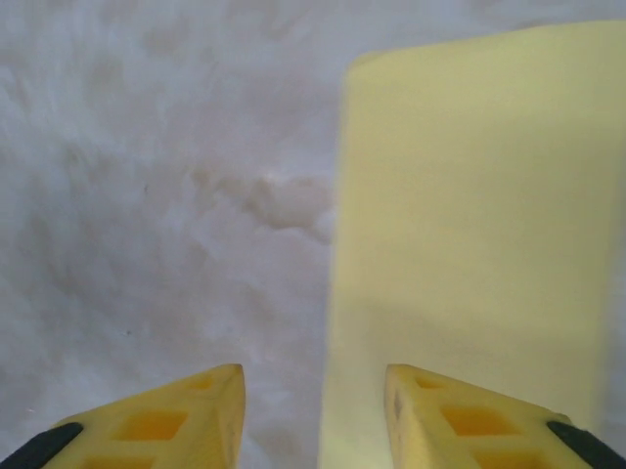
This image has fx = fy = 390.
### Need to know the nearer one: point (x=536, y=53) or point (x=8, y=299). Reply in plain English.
I'd say point (x=536, y=53).

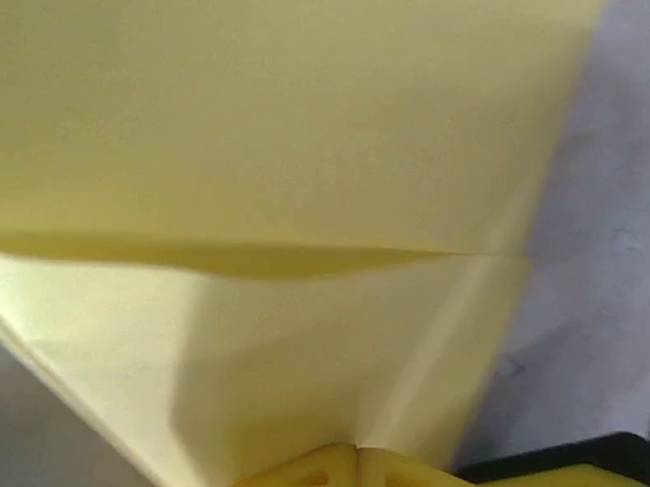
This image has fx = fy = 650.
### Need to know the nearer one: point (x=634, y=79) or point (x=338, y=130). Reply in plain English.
I'd say point (x=338, y=130).

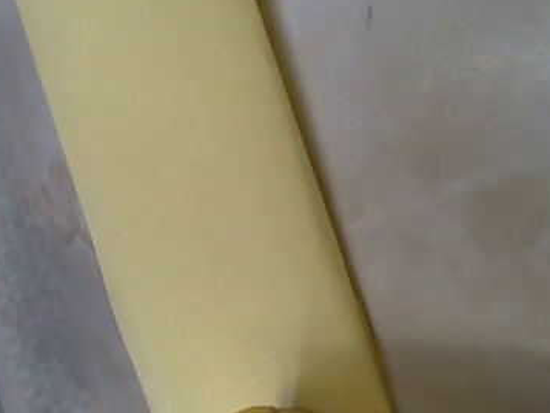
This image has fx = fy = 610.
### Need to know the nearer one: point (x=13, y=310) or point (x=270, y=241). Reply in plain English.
I'd say point (x=270, y=241).

